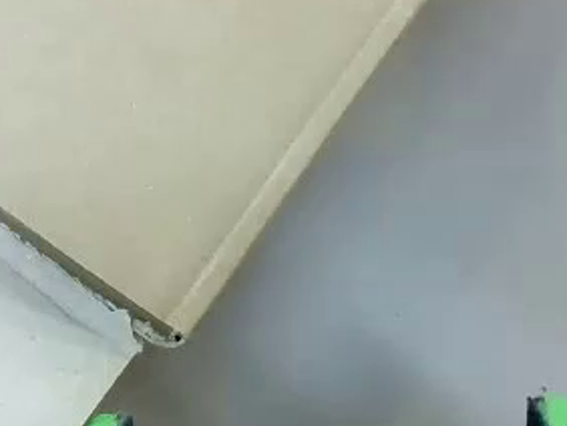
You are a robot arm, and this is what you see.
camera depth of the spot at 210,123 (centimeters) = 15
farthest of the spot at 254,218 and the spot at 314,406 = spot at 314,406
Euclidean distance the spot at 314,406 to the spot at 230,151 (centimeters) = 13
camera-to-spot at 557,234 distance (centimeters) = 27
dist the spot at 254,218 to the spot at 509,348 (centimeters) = 15
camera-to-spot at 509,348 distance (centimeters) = 26
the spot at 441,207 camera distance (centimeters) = 27
